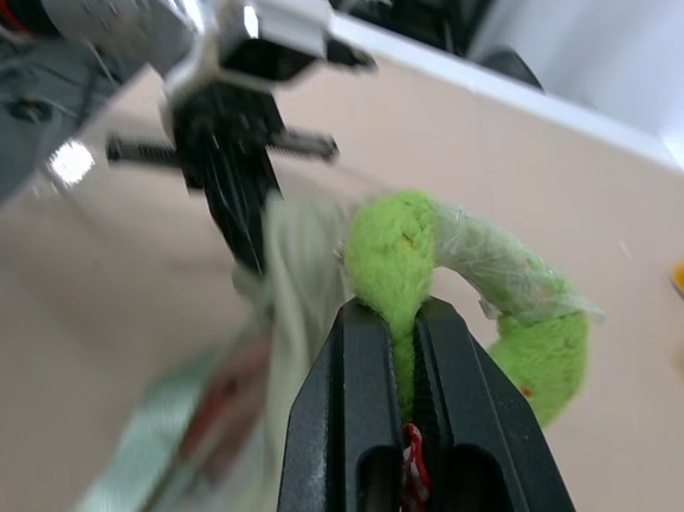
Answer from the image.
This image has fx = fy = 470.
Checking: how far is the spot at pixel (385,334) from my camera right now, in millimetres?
Its depth is about 76 mm.
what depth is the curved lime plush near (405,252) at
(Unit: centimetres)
Its depth is about 8.6 cm.
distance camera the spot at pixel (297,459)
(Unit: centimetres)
The depth is 6.0 cm.
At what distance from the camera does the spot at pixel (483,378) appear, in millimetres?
That's 68 mm.
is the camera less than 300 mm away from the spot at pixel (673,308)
Nope.
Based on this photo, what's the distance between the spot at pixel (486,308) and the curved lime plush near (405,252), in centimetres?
I'd say 4.8 cm.
